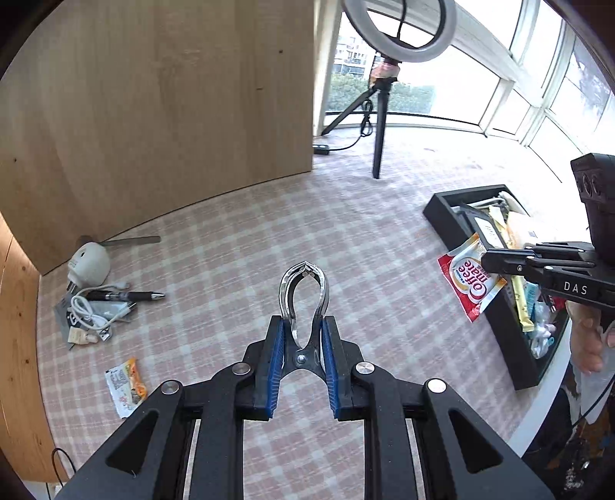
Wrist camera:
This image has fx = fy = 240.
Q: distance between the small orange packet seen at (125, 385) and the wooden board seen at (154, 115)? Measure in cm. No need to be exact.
32
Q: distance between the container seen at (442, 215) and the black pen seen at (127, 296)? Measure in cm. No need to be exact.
46
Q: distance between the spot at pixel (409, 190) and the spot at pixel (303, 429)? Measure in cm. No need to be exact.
40
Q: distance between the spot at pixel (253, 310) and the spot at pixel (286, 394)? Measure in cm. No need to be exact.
10
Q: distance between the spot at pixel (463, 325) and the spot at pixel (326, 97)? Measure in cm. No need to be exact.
46
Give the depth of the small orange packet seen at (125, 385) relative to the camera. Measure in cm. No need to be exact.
18
